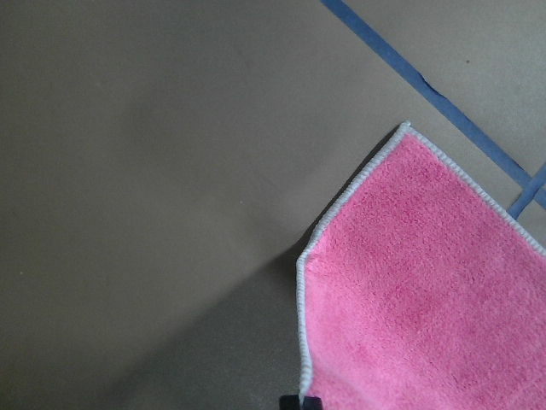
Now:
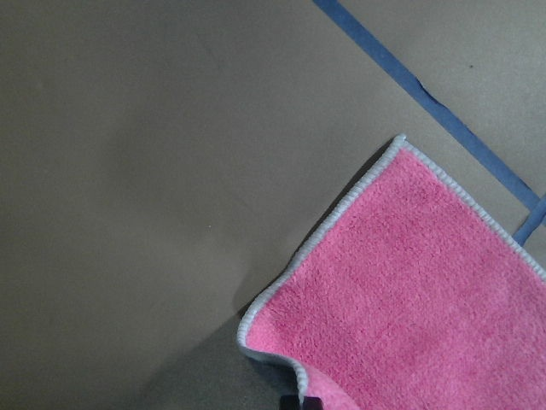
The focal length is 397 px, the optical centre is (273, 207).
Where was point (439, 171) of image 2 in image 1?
[440, 153]
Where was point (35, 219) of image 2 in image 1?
[95, 196]
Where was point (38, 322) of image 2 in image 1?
[98, 283]
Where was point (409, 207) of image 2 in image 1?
[414, 185]
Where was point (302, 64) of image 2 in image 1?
[319, 62]
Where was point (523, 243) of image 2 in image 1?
[517, 217]
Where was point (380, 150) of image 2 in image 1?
[388, 135]
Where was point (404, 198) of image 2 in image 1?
[409, 177]
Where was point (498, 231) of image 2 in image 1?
[493, 206]
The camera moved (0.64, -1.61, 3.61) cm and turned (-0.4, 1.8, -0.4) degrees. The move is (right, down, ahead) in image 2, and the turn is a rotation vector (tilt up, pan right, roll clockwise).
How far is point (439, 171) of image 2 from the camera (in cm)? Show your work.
Match in image 1: (440, 153)
Lens distortion: small
Without the rotation = (440, 153) rotated by (0.4, -1.8, 0.4) degrees = (426, 152)
Disparity in y = 152 - 171 = -19 px
Pixels from centre = 152 - 207 = -55 px
Depth = (focal length · move down - pixels from centre · move ahead) / disparity = (397 · (-1.61) - (-55) · 3.61) / (-19) = (-639.17 - (-198.55)) / (-19) = -440.62 / (-19) = 23.2 cm
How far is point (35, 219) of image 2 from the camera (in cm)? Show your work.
Match in image 1: (95, 196)
Lens distortion: small
Without the rotation = (95, 196) rotated by (0.4, -1.8, 0.4) degrees = (80, 192)
Disparity in x = 80 - 35 = 45 px
Pixels from centre = 80 - 273 = -193 px
Depth = (focal length · move right - pixels from centre · move ahead) / disparity = (397 · 0.64 - (-193) · 3.61) / 45 = (254.08 - (-696.73)) / 45 = 950.81 / 45 = 21.1 cm
